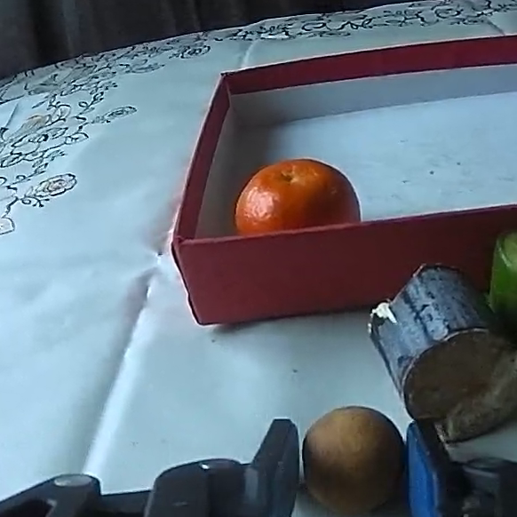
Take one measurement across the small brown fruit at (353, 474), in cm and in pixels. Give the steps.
Actual span ≈ 2.6 cm
Edge pixels: (353, 406), (353, 514)
Span in the image = 514 - 406 = 108 px
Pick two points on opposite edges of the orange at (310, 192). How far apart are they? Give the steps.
Actual span ≈ 4.1 cm
Edge pixels: (237, 201), (352, 187)
Span in the image = √((352 - 237)² + (201 - 187)²) = 116 px
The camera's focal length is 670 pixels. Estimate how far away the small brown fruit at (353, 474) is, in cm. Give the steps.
Depth = focal length · actual span / span in the image = 670 · 2.6 / 108 = 16.1 cm
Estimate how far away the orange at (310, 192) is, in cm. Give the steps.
Depth = focal length · actual span / span in the image = 670 · 4.1 / 116 = 23.7 cm
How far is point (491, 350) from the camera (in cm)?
16.7
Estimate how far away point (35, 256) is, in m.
0.28
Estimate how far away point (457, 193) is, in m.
0.28
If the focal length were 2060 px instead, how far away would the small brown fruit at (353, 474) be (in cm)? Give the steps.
Depth = focal length · actual span / span in the image = 2060 · 2.6 / 108 = 49.6 cm
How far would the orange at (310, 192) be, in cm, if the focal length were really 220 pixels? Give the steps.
Depth = focal length · actual span / span in the image = 220 · 4.1 / 116 = 7.8 cm
